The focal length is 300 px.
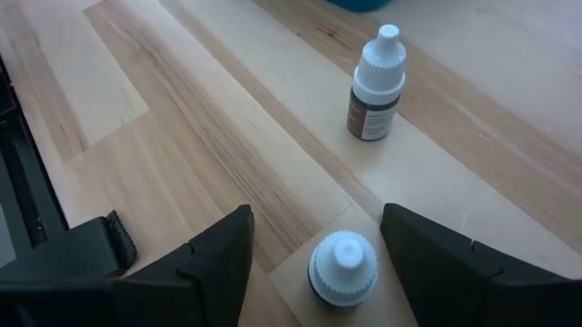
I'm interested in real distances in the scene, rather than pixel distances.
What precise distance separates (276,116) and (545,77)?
0.410 ft

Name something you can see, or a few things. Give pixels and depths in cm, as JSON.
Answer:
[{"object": "white-capped bottle", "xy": [343, 267], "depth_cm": 6.6}]

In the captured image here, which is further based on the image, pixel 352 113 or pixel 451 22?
pixel 451 22

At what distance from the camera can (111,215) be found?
0.121 meters

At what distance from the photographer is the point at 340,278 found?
0.068 m

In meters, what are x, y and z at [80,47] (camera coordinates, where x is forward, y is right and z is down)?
(0.172, -0.124, -0.069)

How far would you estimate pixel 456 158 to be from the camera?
12.1cm

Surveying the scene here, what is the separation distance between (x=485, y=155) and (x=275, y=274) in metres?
0.096

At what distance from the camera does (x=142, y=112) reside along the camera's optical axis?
0.146m

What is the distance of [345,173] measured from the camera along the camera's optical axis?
0.122 metres

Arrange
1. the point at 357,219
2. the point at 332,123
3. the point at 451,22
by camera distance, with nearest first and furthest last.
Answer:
the point at 357,219, the point at 332,123, the point at 451,22

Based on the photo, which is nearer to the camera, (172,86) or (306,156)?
(306,156)

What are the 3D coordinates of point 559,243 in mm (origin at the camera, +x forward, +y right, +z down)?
(103, 94, 28)

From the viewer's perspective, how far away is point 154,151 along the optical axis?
0.135 m

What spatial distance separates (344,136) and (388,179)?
0.027 metres

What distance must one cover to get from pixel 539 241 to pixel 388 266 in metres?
0.054

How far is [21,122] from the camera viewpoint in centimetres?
15.0

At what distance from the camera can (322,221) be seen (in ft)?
0.374
